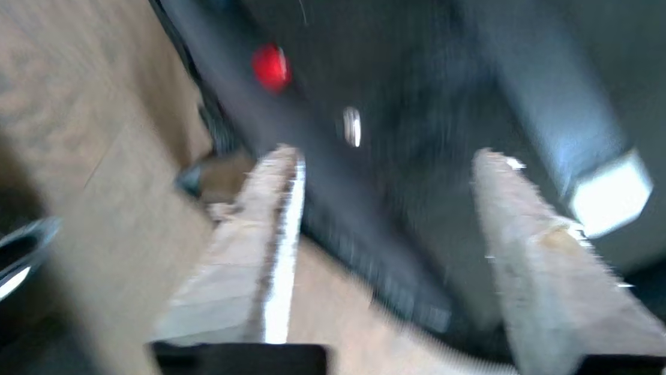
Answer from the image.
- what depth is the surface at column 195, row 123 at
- 36.0 centimeters
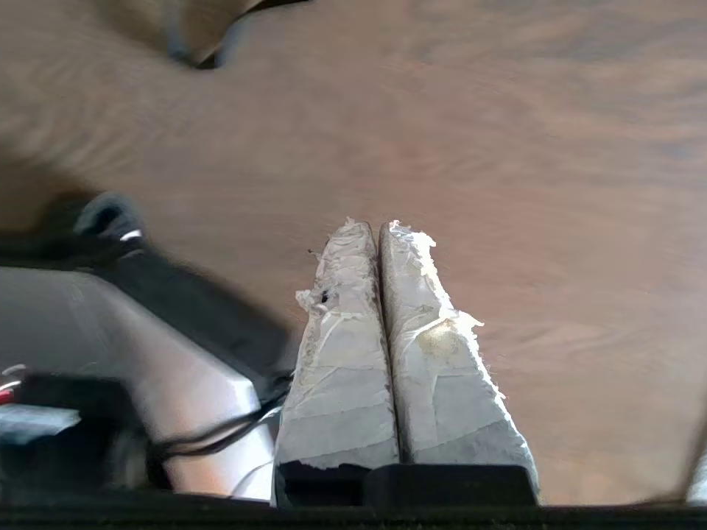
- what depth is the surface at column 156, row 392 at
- 41.5 centimeters
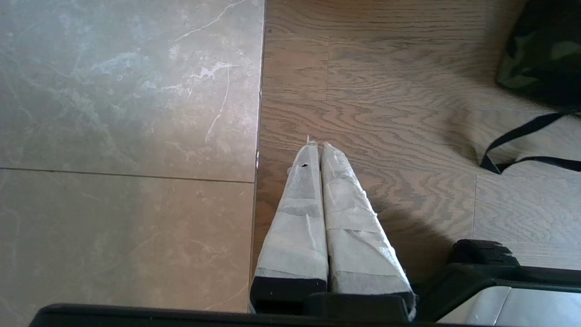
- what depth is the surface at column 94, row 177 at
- 58.8 centimeters
